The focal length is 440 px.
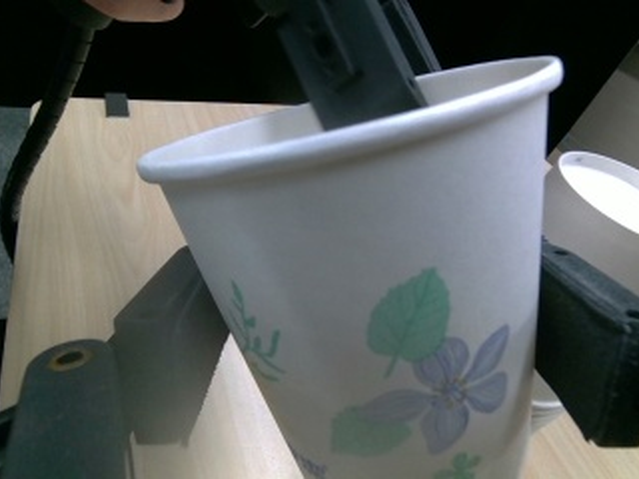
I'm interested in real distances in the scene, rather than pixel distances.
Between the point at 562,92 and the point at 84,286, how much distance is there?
1.37m

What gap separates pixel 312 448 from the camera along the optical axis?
7.7 centimetres

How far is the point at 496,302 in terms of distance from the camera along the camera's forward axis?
0.06 m

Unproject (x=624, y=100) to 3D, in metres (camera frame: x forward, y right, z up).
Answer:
(1.492, 1.079, 0.492)

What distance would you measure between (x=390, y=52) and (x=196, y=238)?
0.06m

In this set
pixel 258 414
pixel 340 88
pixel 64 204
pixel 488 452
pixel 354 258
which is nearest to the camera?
pixel 354 258

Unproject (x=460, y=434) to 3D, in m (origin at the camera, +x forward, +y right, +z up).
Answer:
(0.070, 0.023, -0.032)

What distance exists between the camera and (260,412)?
24.5 cm

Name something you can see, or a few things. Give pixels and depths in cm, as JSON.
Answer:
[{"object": "cup", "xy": [360, 280], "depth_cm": 5.4}]

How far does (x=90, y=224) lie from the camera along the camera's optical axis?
12.63 inches

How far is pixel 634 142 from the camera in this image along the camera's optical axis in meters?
1.48

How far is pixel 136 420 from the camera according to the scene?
0.07 m

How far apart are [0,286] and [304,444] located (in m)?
1.18

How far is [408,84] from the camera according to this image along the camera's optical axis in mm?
92

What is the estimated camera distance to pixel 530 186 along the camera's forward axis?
5.9cm

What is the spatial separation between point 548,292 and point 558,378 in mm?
16

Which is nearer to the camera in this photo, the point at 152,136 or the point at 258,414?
the point at 258,414

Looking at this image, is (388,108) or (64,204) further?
(64,204)
